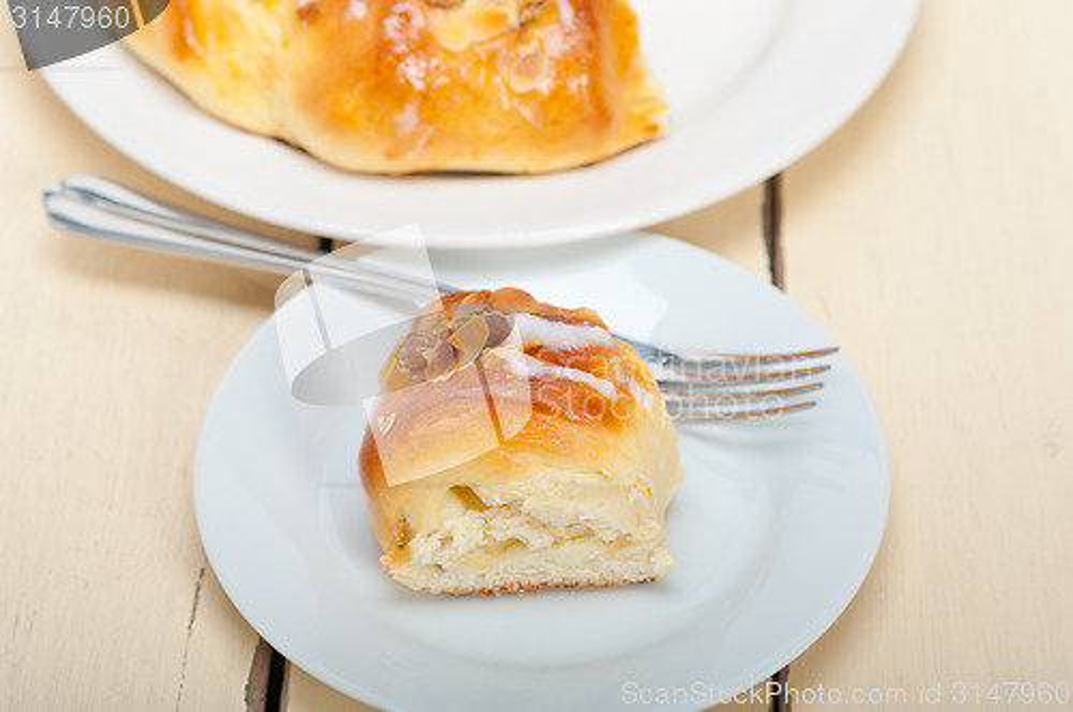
How far off is the silver fork located at (262, 251) from whoever took this picture? Tell me briefly.
443mm from the camera.

Not the pixel distance, the real one: how far is the silver fork located at (262, 251) from the baked bun located at (516, 453)? Answer in a sentence.
It's about 102mm.

Is the distance from the camera to the fork handle located at (207, 236) smaller than the distance from the camera to the point at (445, 524)? Answer yes or no.
No.

how far is the fork handle located at (207, 236) from the point at (265, 249) in real life
Tell me briefly.
Around 14mm.

What's the length of the vector from the point at (445, 524) to the point at (147, 140)? Answer in a sentence.
That's roughly 136mm.

depth from camera for the baked bun located at (516, 453)
Tell me briefly.
Somewhere near 375mm.

the point at (370, 69) further than 660mm from cam
Answer yes or no.
No.

